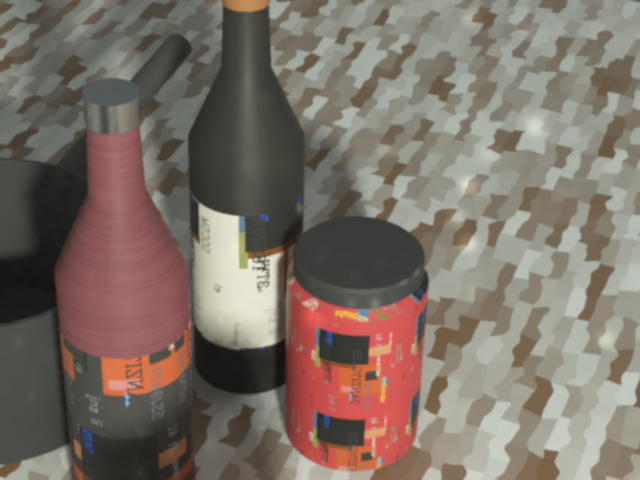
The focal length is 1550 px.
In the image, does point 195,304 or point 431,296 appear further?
point 431,296

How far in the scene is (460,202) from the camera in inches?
50.59

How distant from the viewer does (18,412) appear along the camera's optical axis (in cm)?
99.7

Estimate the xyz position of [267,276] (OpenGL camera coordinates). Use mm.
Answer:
(-35, -24, -1027)

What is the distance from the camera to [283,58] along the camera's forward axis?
4.854ft

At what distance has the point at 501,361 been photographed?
111.8 cm

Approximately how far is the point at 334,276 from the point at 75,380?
0.550 feet

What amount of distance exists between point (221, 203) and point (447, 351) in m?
0.229

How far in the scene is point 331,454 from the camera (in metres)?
1.008

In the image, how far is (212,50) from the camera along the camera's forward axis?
1489 mm

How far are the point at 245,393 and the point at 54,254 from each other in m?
0.185

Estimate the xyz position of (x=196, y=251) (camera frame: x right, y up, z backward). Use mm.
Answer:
(-82, -8, -1035)

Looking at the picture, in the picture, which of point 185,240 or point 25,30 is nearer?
point 185,240

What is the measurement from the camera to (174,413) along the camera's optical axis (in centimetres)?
91.9

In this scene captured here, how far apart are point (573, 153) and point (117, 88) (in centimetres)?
62.2

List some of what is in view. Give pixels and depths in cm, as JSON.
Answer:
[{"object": "bottle", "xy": [124, 311], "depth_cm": 85.8}]

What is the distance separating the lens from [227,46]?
95.6 centimetres

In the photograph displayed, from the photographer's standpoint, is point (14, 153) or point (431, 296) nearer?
point (431, 296)
